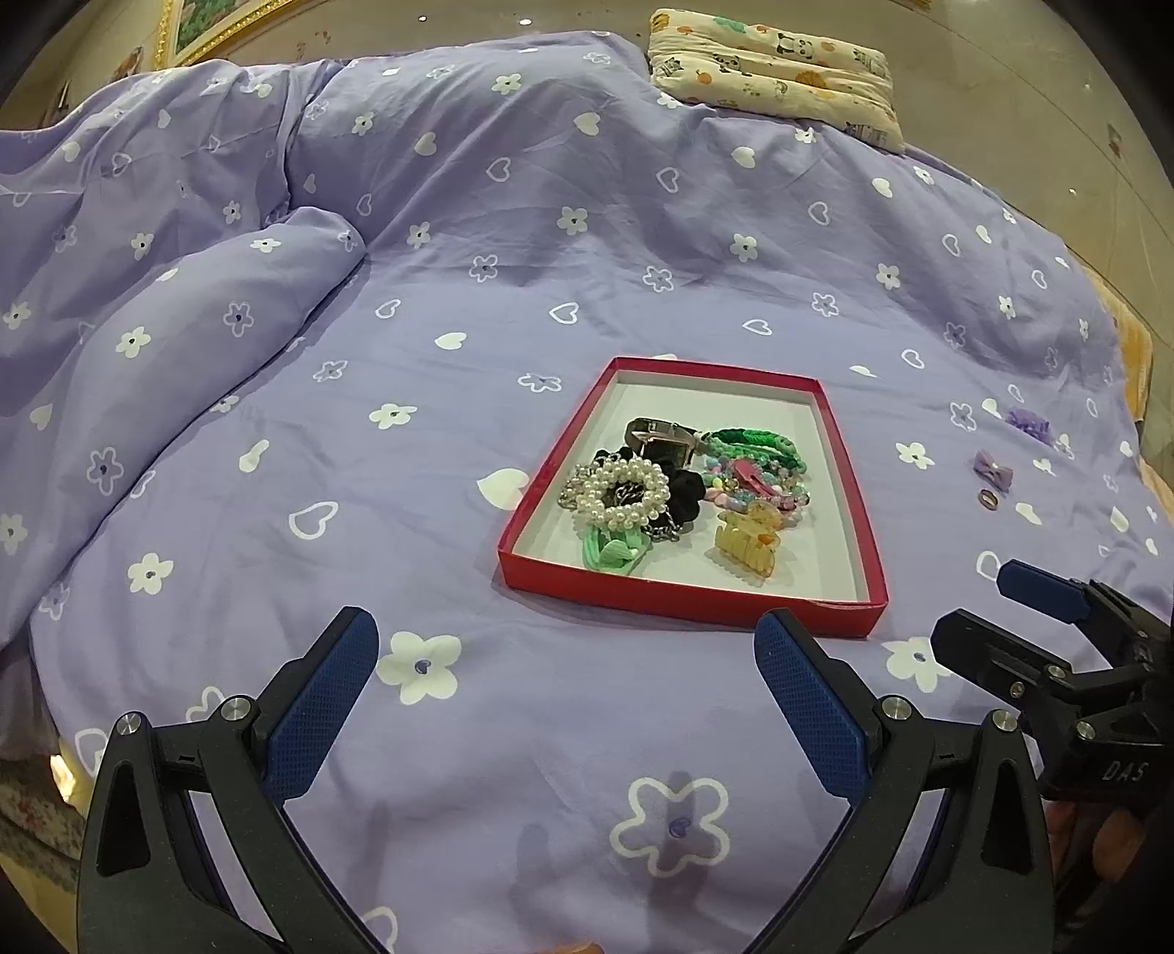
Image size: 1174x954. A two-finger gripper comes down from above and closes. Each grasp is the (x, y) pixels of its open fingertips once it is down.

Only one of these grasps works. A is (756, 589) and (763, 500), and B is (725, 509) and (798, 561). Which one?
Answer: B

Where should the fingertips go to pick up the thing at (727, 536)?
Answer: [[688, 514], [806, 566]]

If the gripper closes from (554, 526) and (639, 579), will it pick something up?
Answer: No

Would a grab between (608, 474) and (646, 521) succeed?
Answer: No

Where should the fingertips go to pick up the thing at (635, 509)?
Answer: [[594, 459], [663, 540]]

